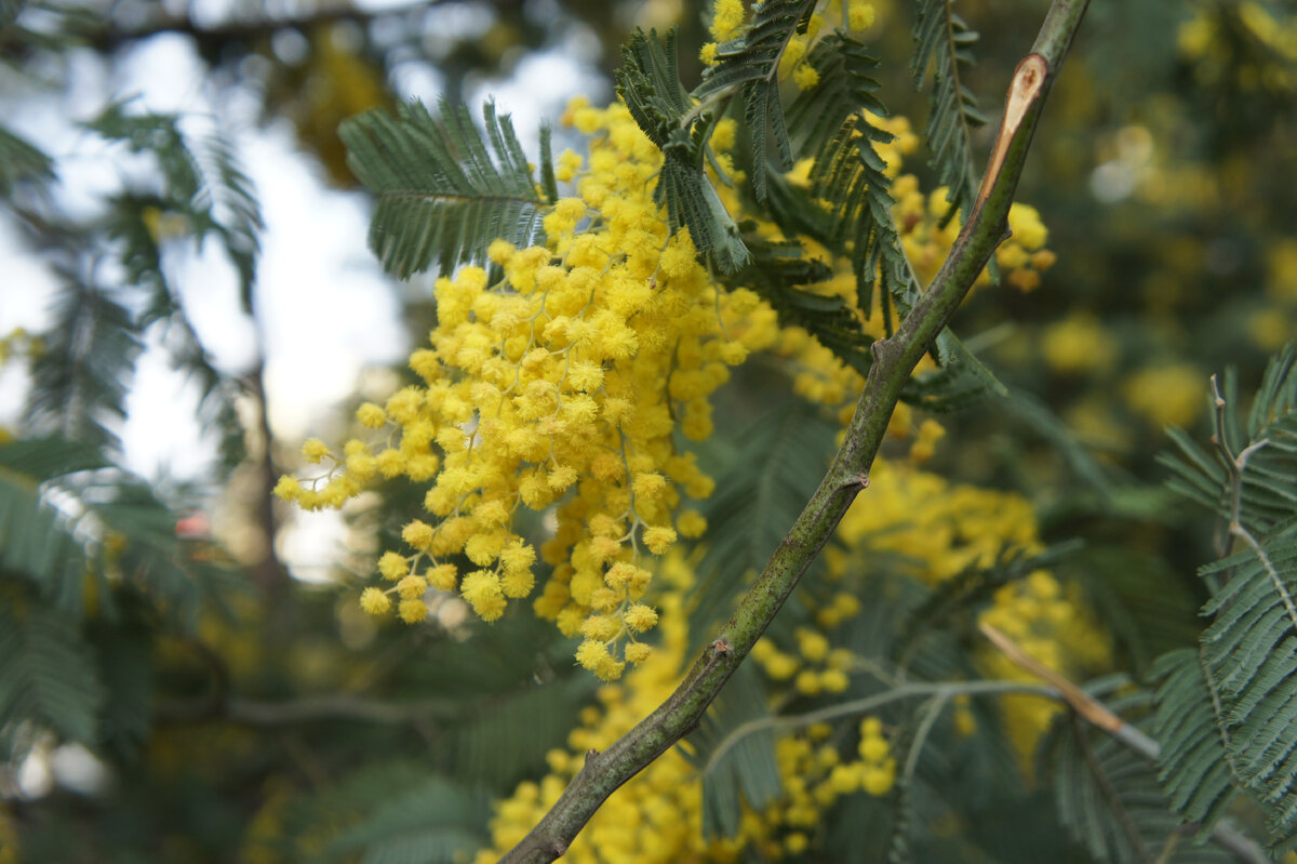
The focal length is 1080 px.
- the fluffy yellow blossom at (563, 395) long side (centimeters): 15.5
